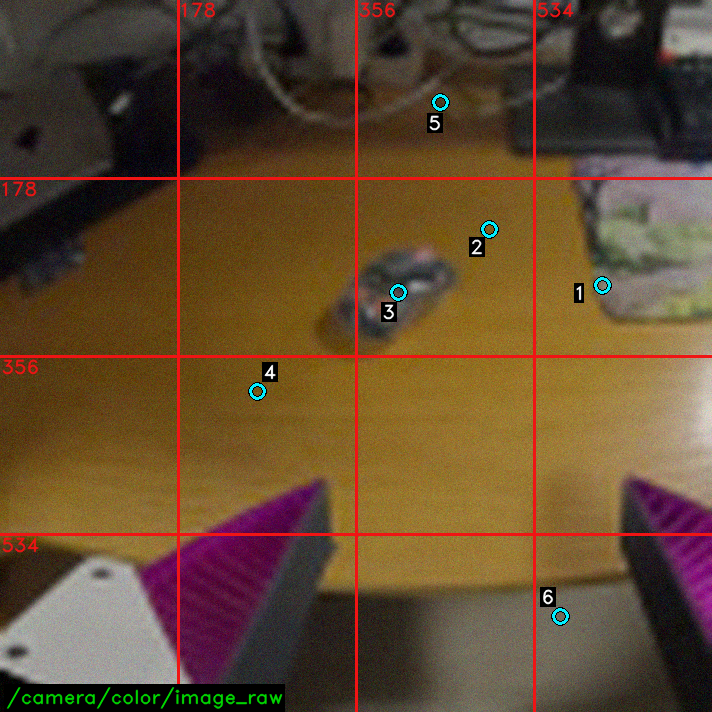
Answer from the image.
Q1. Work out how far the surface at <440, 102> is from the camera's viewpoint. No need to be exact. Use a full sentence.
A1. The surface at <440, 102> appears at a camera distance of 66 cm.

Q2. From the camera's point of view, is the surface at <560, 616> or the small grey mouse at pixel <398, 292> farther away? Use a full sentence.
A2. Between the surface at <560, 616> and the small grey mouse at pixel <398, 292>, the one that lies farther from the camera is the surface at <560, 616>.

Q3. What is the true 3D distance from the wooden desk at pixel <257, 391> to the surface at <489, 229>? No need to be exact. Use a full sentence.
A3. The real-world distance between the wooden desk at pixel <257, 391> and the surface at <489, 229> is approximately 24 cm.

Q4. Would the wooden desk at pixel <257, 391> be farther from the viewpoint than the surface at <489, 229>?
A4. No.

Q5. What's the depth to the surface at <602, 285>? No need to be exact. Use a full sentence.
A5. The z-distance from the camera to the surface at <602, 285> is 47 cm.

